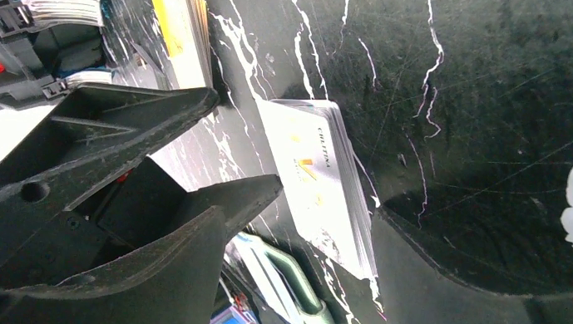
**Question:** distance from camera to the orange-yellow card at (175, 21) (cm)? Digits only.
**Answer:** 21.5

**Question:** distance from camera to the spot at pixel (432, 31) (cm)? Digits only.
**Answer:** 8.9

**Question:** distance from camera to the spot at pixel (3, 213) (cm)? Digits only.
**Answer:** 14.0

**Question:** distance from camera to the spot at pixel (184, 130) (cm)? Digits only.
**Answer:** 15.6

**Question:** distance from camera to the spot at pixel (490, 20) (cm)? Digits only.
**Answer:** 7.7

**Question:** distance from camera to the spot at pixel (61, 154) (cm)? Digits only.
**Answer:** 17.3

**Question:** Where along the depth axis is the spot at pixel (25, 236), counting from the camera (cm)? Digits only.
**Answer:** 14.6

